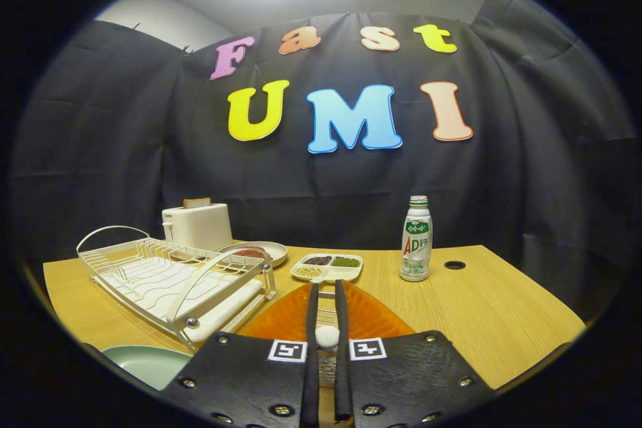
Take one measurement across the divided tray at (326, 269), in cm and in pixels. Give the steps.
Real size ~ 15.8 cm
Edge pixels: (291, 268), (362, 268)
Apparent size = 362 - 291 = 71 px
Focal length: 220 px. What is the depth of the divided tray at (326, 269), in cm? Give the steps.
Depth = focal length * real size / apparent size = 220 * 15.8 / 71 = 49.0 cm
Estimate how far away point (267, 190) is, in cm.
80.0
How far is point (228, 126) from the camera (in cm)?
81.4
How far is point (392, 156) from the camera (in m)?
0.71
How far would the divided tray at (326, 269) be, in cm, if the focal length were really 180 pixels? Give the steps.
Depth = focal length * real size / apparent size = 180 * 15.8 / 71 = 40.1 cm
